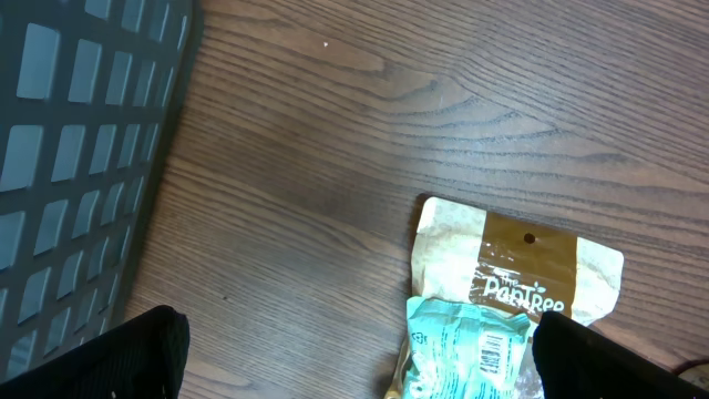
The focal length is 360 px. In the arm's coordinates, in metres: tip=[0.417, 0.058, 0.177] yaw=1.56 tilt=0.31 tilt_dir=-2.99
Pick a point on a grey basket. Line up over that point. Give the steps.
Grey basket: pixel (92, 62)
Where the gripper would land: (367, 208)
Error right in the picture: about -0.114 m
Error up in the picture: about 0.082 m
Picture right, in the arm's axes = (cos(yaw), sin(yaw)) = (cos(1.56), sin(1.56)) = (0.011, 1.000)
Picture up, in the arm's axes = (-sin(yaw), cos(yaw)) = (-1.000, 0.011)
Move = error right * picture right + error up * picture up = -0.114 * (0.011, 1.000) + 0.082 * (-1.000, 0.011) = (-0.083, -0.113) m
New position = tip + move = (0.417, 0.058) + (-0.083, -0.113) = (0.334, -0.055) m
Distance to move = sqrt((-0.083)^2 + (-0.113)^2) = 0.140 m
Lined up to begin with (within 0.02 m)? 0.140 >= 0.02, so no
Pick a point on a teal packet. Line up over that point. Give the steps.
Teal packet: pixel (469, 343)
Where the gripper would land: (367, 208)
Error right in the picture: about 0.069 m
Error up in the picture: about -0.079 m
Picture right, in the arm's axes = (cos(yaw), sin(yaw)) = (cos(1.56), sin(1.56)) = (0.011, 1.000)
Picture up, in the arm's axes = (-sin(yaw), cos(yaw)) = (-1.000, 0.011)
Move = error right * picture right + error up * picture up = 0.069 * (0.011, 1.000) + (-0.079) * (-1.000, 0.011) = (0.080, 0.068) m
New position = tip + move = (0.417, 0.058) + (0.080, 0.068) = (0.497, 0.126) m
Distance to move = sqrt(0.080^2 + 0.068^2) = 0.105 m
Lined up to begin with (within 0.02 m)? 0.105 >= 0.02, so no
